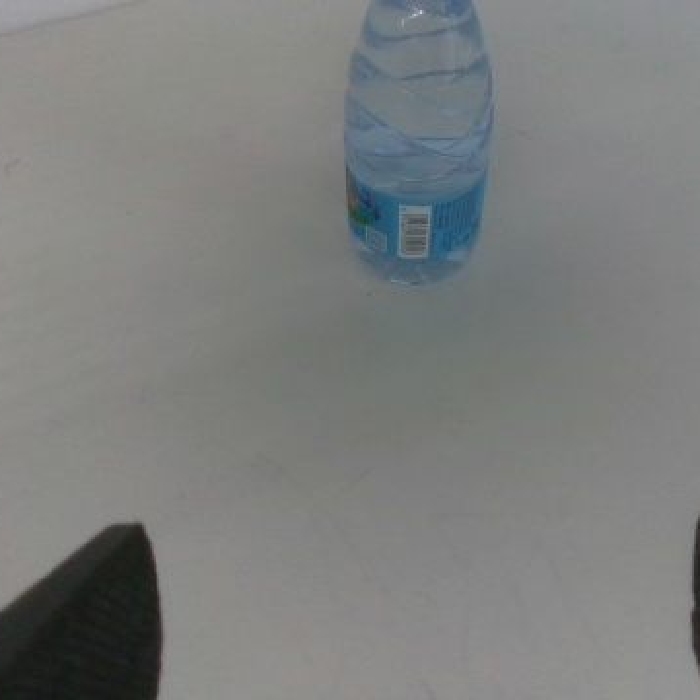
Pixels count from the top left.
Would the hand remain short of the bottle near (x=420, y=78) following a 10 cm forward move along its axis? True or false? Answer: True.
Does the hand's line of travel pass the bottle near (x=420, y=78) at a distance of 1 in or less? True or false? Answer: False.
